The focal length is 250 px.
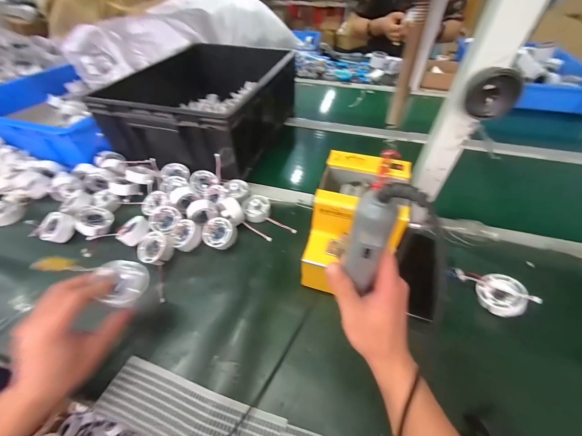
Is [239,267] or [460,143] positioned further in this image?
[239,267]

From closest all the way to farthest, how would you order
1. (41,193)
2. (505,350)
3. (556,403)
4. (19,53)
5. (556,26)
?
(556,403) → (505,350) → (41,193) → (19,53) → (556,26)

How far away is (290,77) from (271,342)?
708 millimetres

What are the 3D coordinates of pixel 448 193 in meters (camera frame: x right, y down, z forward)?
(0.639, -0.100, 1.026)

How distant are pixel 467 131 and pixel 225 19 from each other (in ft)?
3.03

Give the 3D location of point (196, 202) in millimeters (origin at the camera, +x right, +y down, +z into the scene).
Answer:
(-180, -29, 481)

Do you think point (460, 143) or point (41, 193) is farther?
point (41, 193)

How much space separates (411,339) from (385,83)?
0.96m

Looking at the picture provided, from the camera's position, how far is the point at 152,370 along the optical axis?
0.33 m

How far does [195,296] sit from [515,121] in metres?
1.26

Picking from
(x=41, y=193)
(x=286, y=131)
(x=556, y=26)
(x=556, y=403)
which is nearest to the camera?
(x=556, y=403)

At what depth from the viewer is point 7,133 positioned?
24.43 inches

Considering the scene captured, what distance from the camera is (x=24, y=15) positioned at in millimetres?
1252

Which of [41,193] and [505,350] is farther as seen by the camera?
[41,193]

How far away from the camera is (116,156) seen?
0.59 m

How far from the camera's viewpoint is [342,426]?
303mm

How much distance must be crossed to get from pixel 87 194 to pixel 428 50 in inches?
42.66

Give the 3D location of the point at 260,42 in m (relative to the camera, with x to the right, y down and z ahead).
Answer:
(-0.121, -0.707, 1.013)

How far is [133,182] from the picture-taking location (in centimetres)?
55.8

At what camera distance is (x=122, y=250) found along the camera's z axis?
49.7cm

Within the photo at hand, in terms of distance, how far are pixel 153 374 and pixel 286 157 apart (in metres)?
0.71

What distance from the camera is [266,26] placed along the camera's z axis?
99.9 cm

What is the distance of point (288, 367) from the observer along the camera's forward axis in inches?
13.11
